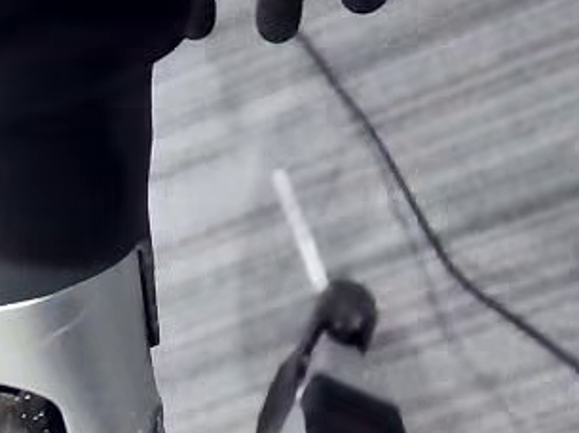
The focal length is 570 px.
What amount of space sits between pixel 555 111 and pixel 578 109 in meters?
0.02

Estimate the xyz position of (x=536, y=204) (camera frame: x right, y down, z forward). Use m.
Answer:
(0.221, -0.014, 0.570)

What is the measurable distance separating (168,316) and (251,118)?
21.5 cm

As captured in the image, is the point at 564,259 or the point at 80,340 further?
the point at 564,259

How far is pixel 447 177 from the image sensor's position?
57.1cm

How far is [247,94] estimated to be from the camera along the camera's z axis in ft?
1.87

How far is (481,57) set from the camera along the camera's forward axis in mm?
573

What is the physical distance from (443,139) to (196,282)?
10.79 inches

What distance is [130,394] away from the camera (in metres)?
0.07

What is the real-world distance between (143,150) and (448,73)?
0.56m

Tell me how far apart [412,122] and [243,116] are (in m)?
0.16

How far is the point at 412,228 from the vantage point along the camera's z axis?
571 millimetres

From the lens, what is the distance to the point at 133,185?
58mm

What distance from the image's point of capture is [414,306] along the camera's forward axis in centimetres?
57.0

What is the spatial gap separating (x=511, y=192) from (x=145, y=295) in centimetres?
55.1

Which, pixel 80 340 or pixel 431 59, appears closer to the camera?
pixel 80 340

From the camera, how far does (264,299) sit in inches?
22.44

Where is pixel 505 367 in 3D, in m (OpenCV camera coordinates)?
(0.189, 0.132, 0.568)

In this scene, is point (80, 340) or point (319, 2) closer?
point (80, 340)

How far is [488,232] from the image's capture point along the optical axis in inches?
22.44

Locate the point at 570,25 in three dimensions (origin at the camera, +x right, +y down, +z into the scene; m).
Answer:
(0.260, -0.181, 0.574)
